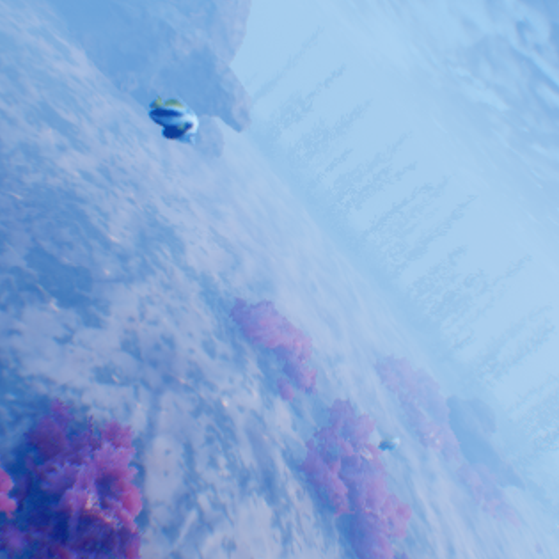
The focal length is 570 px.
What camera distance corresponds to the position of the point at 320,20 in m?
74.4

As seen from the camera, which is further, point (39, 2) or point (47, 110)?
point (39, 2)

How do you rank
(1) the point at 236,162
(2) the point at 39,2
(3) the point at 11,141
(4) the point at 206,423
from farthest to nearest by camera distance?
(1) the point at 236,162 → (2) the point at 39,2 → (3) the point at 11,141 → (4) the point at 206,423

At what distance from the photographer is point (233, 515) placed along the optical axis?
8.35m

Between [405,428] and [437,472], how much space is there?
158 cm

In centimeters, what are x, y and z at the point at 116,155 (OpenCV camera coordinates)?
(-405, -318, 1433)

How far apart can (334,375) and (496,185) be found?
43.0 metres

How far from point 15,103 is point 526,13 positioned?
1770 centimetres

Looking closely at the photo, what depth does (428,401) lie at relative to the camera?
22940 millimetres

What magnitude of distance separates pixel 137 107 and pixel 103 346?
1244 centimetres

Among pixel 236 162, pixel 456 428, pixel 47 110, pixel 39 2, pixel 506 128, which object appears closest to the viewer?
pixel 47 110

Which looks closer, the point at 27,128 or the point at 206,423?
the point at 206,423

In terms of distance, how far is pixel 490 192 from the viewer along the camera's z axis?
58997 mm

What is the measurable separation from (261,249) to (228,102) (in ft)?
17.1

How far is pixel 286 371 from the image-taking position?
44.0 ft

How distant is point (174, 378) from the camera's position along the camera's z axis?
9571mm

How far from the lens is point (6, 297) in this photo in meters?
8.27

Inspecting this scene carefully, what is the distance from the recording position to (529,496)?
2839 centimetres

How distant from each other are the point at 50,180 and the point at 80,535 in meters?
6.85

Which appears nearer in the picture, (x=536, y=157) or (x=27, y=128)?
(x=27, y=128)

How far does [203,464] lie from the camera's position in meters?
8.62

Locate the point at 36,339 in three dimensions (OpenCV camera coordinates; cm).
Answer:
(-324, 75, 808)

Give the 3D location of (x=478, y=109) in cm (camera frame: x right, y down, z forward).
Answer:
(1351, -1162, 3649)
